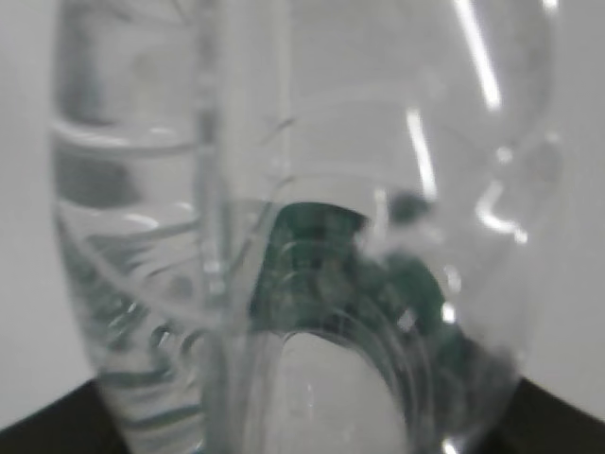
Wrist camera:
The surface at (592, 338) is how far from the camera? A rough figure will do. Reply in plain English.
Close to 27cm.
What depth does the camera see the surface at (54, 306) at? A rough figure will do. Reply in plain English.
About 34cm from the camera.
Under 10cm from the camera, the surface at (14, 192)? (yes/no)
No
